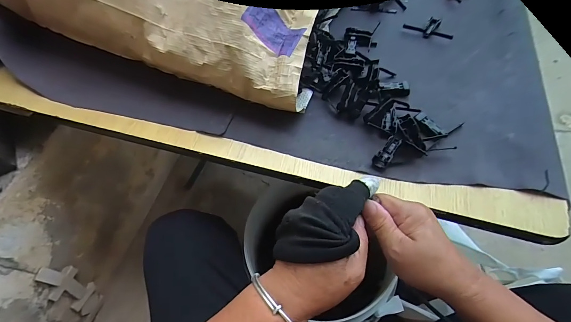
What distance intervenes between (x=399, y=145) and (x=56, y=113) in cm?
52.0

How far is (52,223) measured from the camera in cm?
61.8

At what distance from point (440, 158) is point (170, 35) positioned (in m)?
0.407

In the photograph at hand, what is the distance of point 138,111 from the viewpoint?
1.522 ft

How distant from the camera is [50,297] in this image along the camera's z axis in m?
0.647

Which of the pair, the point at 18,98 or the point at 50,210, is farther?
the point at 50,210

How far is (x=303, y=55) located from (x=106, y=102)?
322 mm

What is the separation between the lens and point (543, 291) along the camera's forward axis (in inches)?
18.63

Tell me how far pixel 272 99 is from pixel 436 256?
10.47 inches

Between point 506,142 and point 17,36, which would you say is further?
point 17,36

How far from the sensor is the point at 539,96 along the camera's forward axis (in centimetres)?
44.8

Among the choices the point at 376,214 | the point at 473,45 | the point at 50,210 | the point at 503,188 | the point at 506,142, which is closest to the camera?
the point at 376,214

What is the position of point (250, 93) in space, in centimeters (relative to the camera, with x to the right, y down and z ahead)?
(-4.9, -9.4, 41.7)

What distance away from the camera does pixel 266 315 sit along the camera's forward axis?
0.249 metres

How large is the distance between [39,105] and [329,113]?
0.462 meters

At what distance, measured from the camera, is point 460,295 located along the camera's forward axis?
253 millimetres

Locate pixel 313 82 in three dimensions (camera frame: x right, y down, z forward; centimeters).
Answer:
(4.5, -12.4, 47.6)

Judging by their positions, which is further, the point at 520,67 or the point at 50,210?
the point at 50,210

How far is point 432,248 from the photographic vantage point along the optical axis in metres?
0.259

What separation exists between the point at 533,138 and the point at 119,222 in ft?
2.961

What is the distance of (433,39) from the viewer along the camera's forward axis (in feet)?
1.742

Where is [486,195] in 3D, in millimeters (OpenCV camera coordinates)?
(246, 42, 365)

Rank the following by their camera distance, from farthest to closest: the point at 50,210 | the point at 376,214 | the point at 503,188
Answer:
the point at 50,210, the point at 503,188, the point at 376,214
